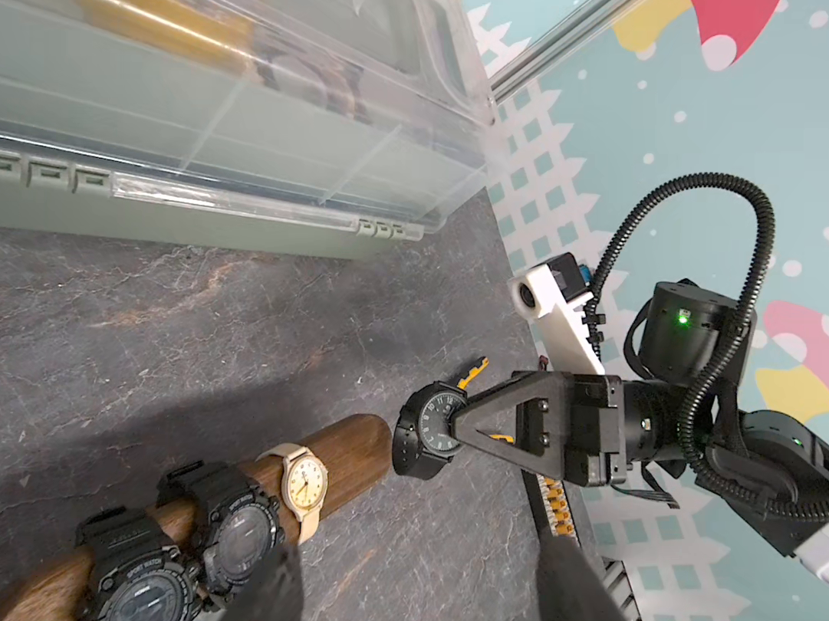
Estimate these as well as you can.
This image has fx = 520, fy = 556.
Question: In gripper-forward terms, how far away is the black analog watch at pixel (x=427, y=434) from the tips? Tell me briefly.
Answer: 20 cm or so.

